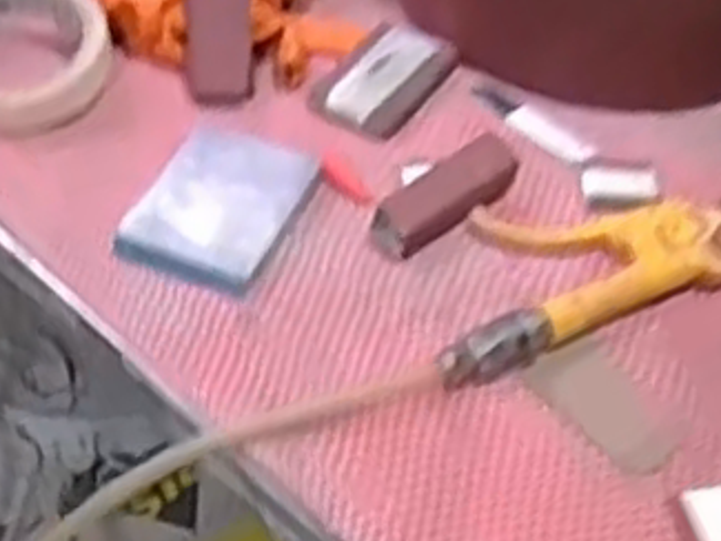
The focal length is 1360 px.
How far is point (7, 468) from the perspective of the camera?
3.680 feet

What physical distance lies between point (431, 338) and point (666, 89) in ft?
0.829

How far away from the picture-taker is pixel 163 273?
0.630 meters

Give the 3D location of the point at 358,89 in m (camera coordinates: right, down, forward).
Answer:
(-0.001, -0.095, 0.721)

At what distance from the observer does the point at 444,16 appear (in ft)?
2.606

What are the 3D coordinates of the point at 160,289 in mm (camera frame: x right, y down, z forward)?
(-92, 9, 627)

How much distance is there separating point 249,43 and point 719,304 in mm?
279

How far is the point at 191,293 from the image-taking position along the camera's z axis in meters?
0.626

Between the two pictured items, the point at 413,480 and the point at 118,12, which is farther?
the point at 118,12

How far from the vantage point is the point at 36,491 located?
112.5 cm

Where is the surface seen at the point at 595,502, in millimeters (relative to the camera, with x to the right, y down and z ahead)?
(97, 96, 565)

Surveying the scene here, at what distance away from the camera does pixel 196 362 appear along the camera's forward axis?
60.1 cm

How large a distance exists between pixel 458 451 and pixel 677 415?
107 mm

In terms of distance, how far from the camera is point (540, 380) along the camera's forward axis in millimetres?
606

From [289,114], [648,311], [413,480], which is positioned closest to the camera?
[413,480]

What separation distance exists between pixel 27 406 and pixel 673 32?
25.00 inches

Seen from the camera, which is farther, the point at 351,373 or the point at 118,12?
the point at 118,12

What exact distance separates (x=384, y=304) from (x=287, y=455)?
0.361ft

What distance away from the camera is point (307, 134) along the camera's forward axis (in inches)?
28.37

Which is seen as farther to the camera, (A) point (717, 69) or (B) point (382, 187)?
(A) point (717, 69)

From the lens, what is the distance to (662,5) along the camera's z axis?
769 mm

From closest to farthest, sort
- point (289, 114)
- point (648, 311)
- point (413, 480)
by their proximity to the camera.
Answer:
1. point (413, 480)
2. point (648, 311)
3. point (289, 114)

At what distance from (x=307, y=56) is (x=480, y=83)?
0.098 meters
